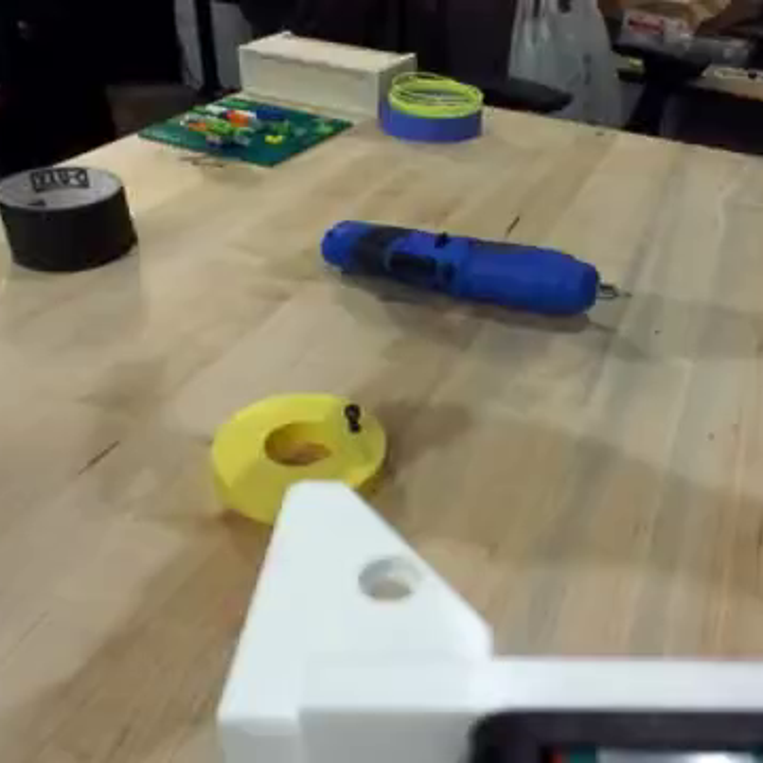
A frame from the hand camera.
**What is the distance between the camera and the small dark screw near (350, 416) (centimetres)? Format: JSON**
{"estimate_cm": 41}

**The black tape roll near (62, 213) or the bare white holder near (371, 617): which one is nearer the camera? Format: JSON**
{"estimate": "bare white holder"}

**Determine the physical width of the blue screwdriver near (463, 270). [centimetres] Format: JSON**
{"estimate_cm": 4}

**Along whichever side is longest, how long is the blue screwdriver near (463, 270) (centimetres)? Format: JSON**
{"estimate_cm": 21}

